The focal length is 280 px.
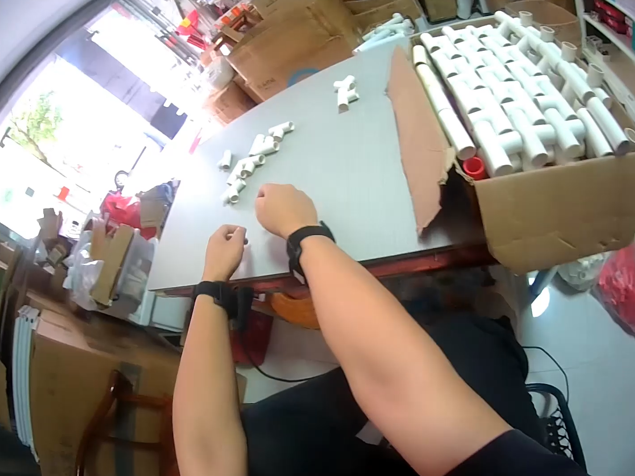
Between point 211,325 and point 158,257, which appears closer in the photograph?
point 211,325

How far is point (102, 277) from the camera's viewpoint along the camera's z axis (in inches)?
31.36

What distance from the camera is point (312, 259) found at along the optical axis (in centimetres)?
30.7

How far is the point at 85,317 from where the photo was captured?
86.5cm

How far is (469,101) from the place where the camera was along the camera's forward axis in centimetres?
27.8

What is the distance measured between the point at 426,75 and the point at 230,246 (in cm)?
40.4

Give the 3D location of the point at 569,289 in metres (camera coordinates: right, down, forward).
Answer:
(0.829, 0.168, 0.604)

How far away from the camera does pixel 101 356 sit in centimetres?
65.2

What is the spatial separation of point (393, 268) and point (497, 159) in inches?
7.98

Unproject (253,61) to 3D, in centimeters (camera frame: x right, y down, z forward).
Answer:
(-37.8, -103.1, 133.2)

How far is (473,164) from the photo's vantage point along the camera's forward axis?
267 mm

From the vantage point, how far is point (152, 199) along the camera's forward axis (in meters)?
1.259

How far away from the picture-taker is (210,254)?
0.407m

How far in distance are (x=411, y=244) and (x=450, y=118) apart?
0.569 ft

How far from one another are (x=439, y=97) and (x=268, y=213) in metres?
0.295

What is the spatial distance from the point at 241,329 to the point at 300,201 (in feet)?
0.715

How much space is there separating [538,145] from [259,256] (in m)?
0.482

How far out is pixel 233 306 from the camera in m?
0.385

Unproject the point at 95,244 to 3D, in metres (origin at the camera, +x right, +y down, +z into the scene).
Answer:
(-0.954, 0.023, 0.895)
